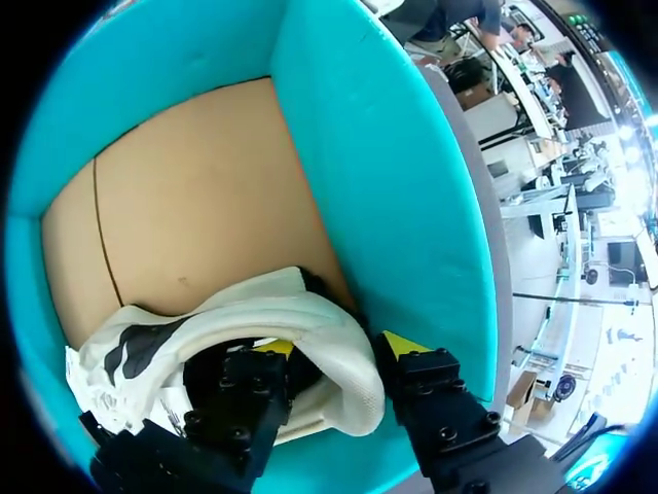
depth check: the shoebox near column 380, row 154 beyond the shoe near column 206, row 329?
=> yes
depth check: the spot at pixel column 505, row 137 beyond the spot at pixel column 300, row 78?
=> yes
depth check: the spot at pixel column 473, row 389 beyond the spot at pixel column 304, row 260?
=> no
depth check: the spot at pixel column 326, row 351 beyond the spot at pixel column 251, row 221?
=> no
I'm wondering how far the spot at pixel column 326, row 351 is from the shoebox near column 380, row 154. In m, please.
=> 0.083m
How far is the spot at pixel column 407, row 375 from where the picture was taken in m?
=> 0.071m
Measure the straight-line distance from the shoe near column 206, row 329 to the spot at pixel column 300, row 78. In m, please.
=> 0.161m
